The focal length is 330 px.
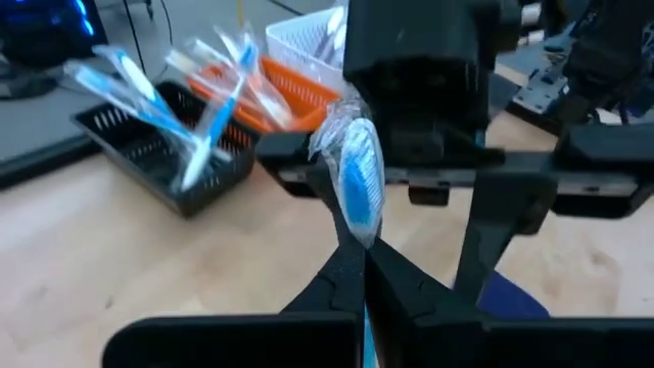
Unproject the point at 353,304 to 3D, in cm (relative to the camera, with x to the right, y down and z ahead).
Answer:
(0.4, 2.2, 6.2)

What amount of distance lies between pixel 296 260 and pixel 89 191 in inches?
8.35

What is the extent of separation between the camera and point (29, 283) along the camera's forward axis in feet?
0.819

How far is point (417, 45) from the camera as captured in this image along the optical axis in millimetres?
111

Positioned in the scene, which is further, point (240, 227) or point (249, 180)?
point (249, 180)

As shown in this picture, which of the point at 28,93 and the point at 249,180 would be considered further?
the point at 28,93

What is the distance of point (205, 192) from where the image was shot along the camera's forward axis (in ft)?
0.988

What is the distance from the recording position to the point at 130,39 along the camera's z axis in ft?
7.199

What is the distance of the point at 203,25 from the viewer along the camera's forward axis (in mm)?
2506

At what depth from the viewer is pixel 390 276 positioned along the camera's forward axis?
7.5 centimetres

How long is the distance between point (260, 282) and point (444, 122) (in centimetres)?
20.2

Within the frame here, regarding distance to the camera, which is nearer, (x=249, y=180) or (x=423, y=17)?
(x=423, y=17)

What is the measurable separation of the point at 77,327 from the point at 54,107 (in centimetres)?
189.9

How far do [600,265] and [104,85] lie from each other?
534mm

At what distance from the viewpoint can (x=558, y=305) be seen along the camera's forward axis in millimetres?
302

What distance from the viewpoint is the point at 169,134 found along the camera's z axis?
33.5cm

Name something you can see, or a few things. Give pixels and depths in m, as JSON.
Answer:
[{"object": "pinched wrapped toothbrush", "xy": [357, 184], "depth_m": 0.100}]

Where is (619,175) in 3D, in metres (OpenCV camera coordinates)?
(0.110, -0.005, 0.124)
